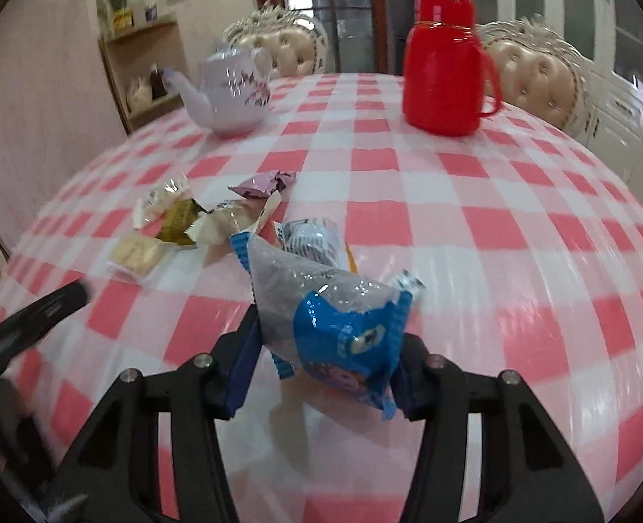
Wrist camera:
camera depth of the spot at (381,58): 51 in.
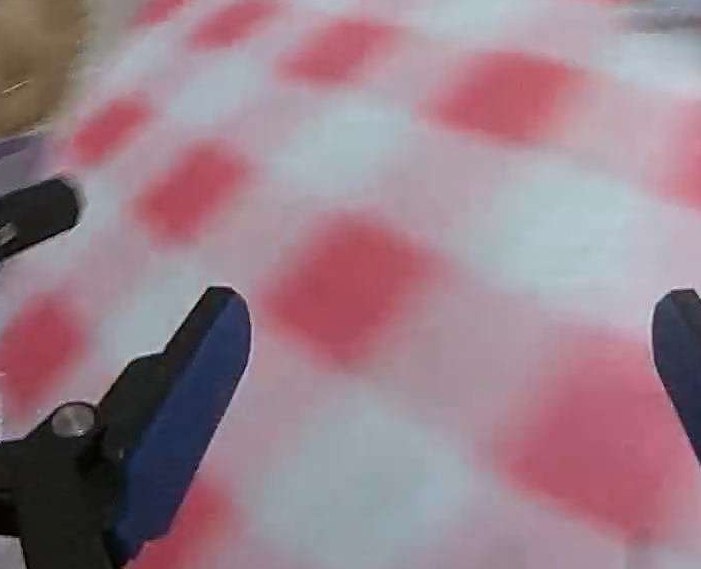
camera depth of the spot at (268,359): 9 in.
